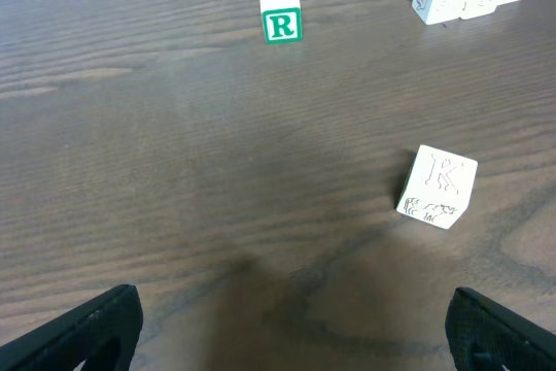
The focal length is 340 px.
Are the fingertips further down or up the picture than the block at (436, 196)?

Down.

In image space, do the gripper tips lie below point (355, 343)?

No.

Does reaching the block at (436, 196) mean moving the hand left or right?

Right.

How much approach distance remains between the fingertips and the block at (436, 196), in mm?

78 mm.

